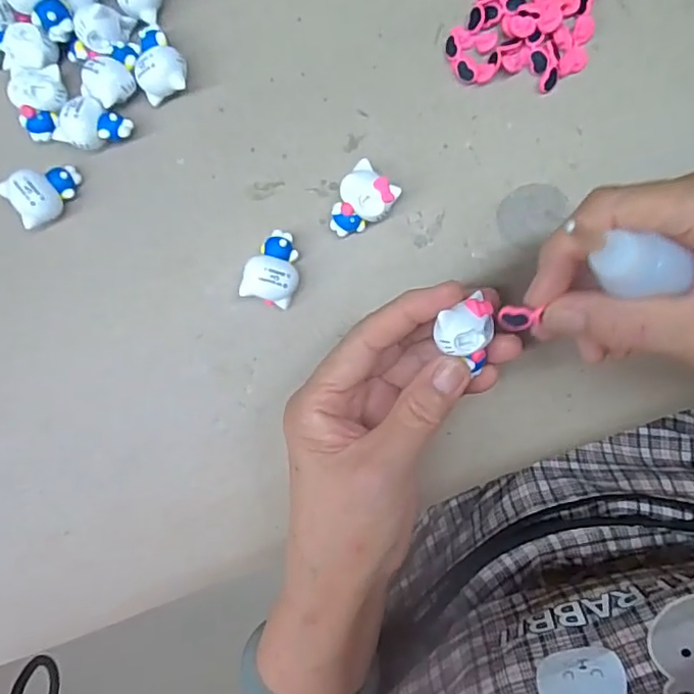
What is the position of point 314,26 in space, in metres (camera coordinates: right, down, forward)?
(-0.016, -0.162, 0.288)

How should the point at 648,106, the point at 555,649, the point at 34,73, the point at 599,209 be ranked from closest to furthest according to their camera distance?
the point at 599,209, the point at 555,649, the point at 648,106, the point at 34,73

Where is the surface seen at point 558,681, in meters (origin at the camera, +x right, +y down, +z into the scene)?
(0.080, 0.126, 0.211)

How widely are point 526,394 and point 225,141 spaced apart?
0.199 meters

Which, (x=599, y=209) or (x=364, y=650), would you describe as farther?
(x=364, y=650)

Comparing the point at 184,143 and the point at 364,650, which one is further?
the point at 184,143

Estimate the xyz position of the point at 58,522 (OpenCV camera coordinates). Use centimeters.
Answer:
(-15.1, 9.2, 31.7)

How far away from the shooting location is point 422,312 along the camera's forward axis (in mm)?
227

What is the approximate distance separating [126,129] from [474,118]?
6.80 inches

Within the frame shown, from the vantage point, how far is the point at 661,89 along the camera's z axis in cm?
26.3

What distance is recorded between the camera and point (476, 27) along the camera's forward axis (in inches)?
10.70

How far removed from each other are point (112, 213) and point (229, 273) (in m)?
0.071

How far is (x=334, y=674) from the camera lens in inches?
9.94

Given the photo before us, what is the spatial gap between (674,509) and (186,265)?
0.291 meters

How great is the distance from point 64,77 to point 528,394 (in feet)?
0.931

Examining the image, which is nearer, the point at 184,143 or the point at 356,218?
the point at 356,218

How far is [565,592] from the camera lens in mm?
252

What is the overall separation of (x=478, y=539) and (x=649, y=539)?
0.092m

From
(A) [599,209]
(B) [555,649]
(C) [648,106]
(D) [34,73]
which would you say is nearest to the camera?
(A) [599,209]

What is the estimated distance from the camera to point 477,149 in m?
0.277

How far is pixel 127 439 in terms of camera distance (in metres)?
0.307

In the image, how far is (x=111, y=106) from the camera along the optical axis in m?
0.289

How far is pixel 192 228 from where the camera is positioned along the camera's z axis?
0.299 meters
